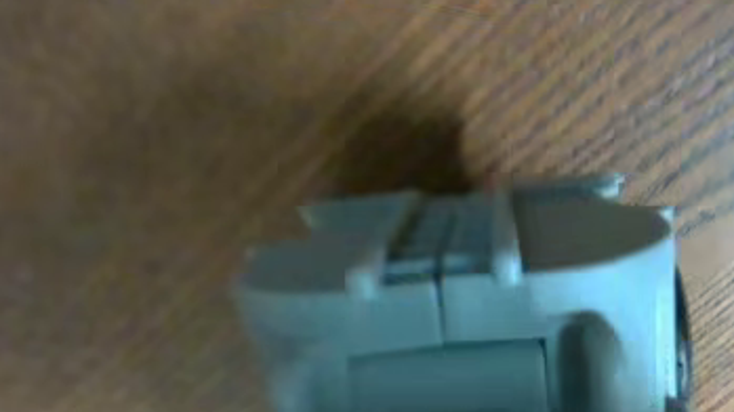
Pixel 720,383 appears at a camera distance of 123 millimeters.
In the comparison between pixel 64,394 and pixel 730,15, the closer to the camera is pixel 730,15.
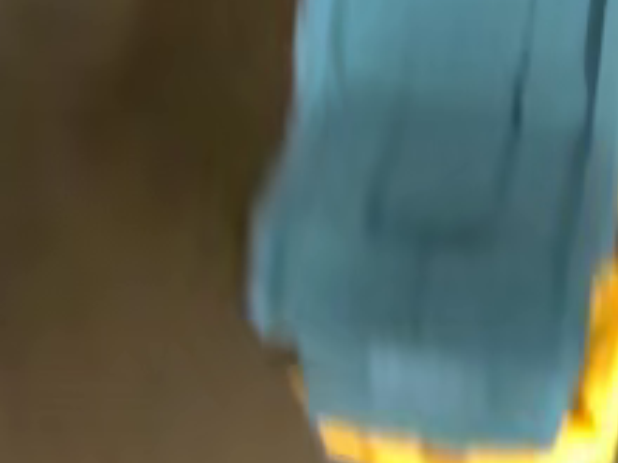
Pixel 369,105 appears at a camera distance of 129 millimeters.
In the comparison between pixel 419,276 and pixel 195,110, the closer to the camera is pixel 419,276.
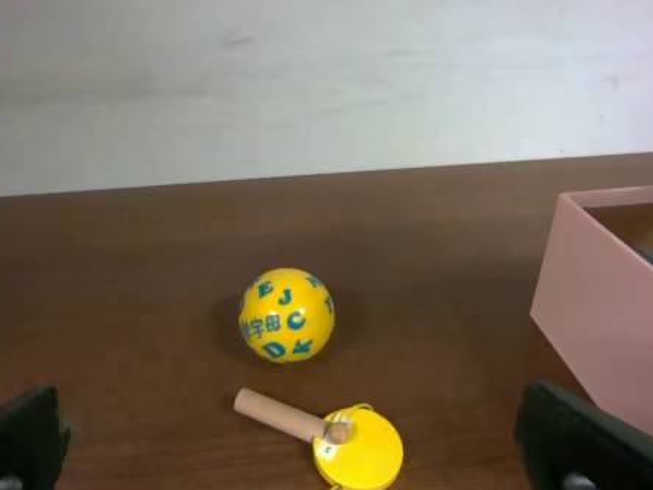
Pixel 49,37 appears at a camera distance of 515 millimeters.
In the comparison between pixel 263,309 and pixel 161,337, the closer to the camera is pixel 263,309.
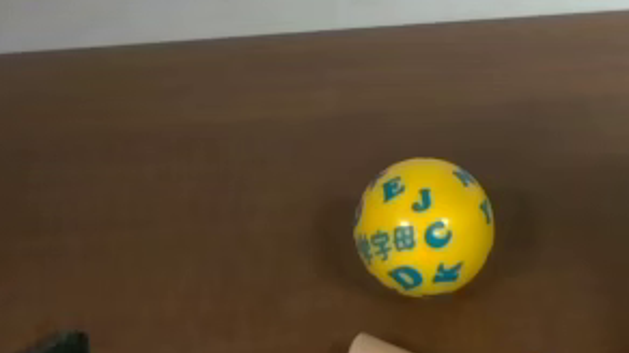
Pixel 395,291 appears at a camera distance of 346 millimeters.
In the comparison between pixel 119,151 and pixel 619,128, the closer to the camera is pixel 619,128.
